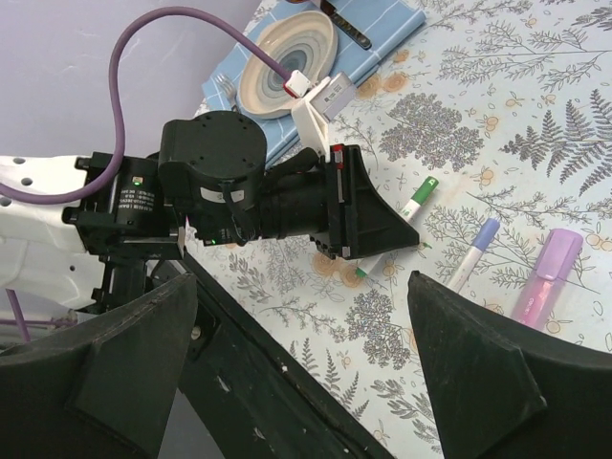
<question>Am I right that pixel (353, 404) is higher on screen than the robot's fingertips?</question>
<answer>no</answer>
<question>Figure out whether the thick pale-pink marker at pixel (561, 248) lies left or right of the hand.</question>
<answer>right</answer>
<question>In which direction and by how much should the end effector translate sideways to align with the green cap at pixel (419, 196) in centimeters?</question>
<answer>right 11.5cm</answer>
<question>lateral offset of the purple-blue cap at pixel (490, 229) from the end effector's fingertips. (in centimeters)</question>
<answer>right 16.8cm</answer>
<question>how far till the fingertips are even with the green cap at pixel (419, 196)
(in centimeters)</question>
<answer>19.4cm</answer>
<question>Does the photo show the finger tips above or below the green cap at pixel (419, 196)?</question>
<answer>below</answer>
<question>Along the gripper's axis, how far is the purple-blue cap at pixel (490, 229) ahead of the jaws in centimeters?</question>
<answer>14.1cm</answer>
